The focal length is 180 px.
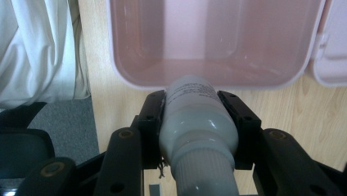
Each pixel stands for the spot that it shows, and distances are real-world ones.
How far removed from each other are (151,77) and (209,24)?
5.12 inches

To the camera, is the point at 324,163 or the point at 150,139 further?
the point at 324,163

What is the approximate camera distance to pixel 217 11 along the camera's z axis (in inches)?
9.42

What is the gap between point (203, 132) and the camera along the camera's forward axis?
6.6 cm

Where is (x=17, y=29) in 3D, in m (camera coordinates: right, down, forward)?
(-0.207, -0.091, 0.235)

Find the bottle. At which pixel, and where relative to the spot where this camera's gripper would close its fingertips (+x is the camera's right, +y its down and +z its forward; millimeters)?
(196,118), offset (0, 2, -43)

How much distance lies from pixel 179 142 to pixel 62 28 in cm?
27.8

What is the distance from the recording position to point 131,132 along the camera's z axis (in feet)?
0.23

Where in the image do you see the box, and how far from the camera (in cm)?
[213,40], 25.3 cm

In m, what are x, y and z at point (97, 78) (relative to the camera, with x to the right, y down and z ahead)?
(-0.114, -0.028, 0.265)

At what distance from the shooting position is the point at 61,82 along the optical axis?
0.979 feet

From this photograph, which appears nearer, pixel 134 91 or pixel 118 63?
pixel 118 63

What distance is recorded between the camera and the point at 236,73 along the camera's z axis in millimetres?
202

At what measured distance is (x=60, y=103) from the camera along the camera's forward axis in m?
0.88

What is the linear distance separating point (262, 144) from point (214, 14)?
0.712ft

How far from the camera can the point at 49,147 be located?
0.977ft

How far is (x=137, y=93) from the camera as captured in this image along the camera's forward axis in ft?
0.91

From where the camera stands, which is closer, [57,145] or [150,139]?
[150,139]

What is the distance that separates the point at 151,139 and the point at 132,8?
0.21 meters
